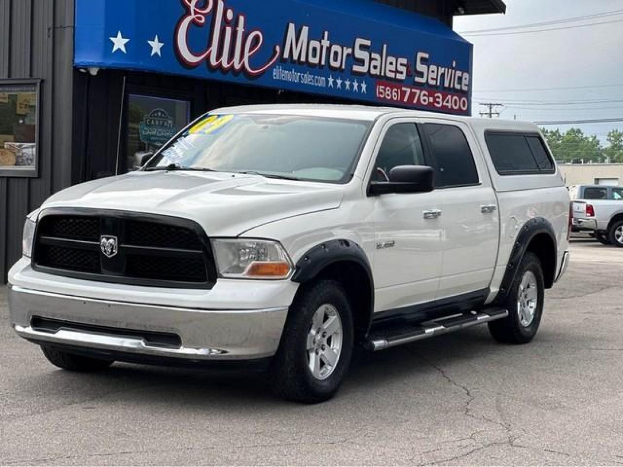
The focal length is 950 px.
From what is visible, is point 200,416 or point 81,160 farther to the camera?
point 81,160

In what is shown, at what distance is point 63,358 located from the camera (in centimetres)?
678

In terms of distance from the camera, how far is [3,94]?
11.9 m

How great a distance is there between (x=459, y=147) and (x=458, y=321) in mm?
1494

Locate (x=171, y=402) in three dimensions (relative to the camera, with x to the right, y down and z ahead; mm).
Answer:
(-895, 1083, 6078)

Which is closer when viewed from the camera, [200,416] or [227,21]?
[200,416]

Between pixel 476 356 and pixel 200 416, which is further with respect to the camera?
pixel 476 356

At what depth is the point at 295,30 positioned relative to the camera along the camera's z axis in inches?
547

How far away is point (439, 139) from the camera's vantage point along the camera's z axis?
7895 millimetres

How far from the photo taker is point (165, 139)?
41.3 feet

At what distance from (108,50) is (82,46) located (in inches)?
14.0

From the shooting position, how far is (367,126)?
7.08 meters

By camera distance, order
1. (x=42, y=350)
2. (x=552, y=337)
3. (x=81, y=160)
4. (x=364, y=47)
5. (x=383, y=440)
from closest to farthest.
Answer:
(x=383, y=440) → (x=42, y=350) → (x=552, y=337) → (x=81, y=160) → (x=364, y=47)

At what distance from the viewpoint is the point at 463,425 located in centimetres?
583

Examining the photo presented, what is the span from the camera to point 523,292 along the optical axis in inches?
353

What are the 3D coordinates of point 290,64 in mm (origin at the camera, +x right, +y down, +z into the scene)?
(-313, -2472, 13914)

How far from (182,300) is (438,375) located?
8.59 feet

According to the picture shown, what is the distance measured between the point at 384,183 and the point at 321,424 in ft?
6.19

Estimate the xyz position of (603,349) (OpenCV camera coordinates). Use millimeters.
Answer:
(2683, 1064, 8742)

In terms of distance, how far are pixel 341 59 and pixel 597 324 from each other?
657cm

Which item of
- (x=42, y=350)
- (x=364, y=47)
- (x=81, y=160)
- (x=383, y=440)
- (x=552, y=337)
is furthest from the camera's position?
(x=364, y=47)

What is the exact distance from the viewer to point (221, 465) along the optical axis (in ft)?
15.7

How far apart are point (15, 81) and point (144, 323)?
23.0 feet
